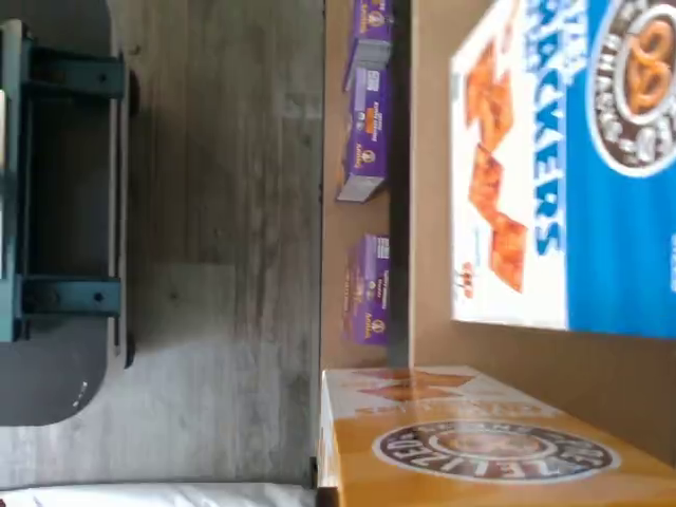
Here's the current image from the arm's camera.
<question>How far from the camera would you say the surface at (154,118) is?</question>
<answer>It's about 104.5 cm away.</answer>
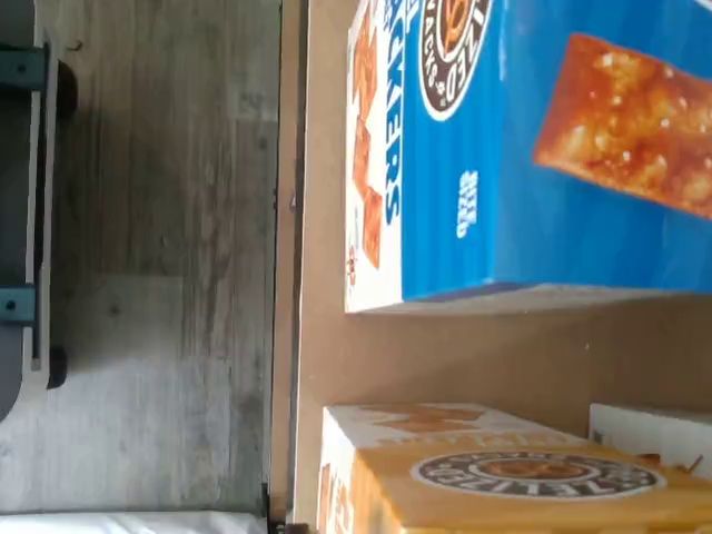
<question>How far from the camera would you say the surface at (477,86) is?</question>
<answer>It's about 13.6 cm away.</answer>
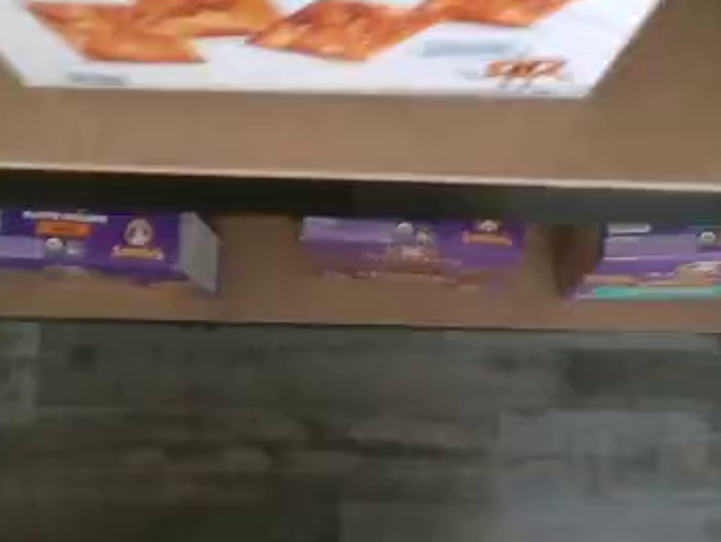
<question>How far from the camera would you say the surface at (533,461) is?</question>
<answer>It's about 102.1 cm away.</answer>
